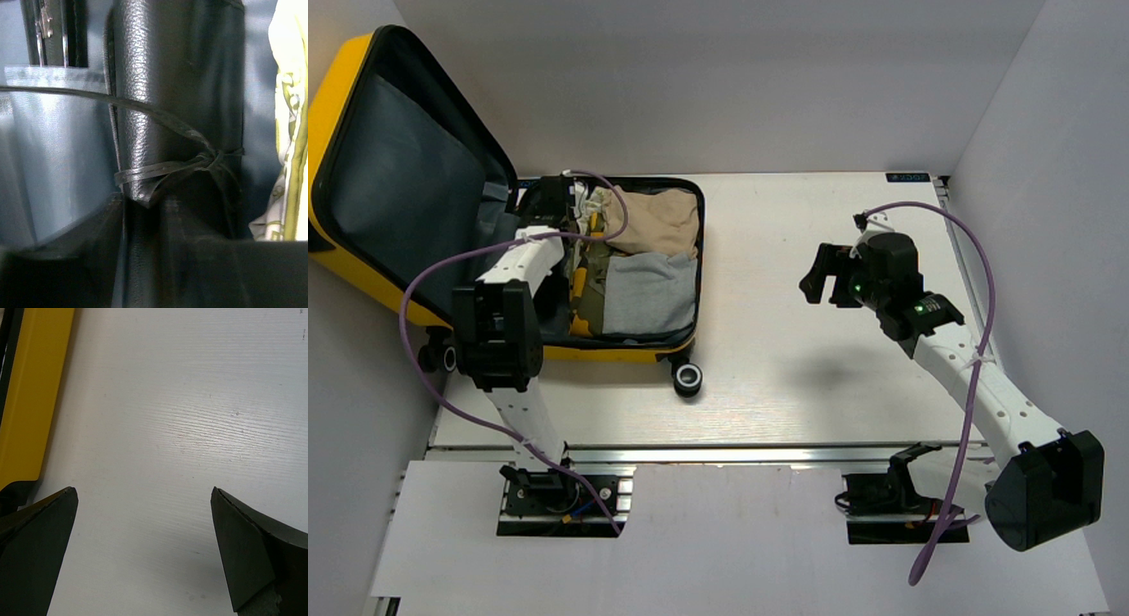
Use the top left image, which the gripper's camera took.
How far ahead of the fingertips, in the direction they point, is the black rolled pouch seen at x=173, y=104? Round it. 2 cm.
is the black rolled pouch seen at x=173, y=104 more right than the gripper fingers yes
